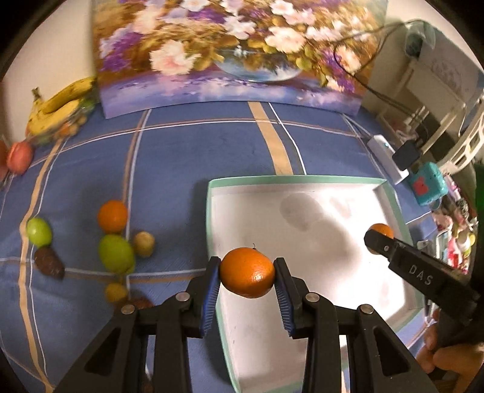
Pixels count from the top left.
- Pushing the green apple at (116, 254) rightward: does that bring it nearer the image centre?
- yes
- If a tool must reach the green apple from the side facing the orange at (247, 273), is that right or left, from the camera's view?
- right
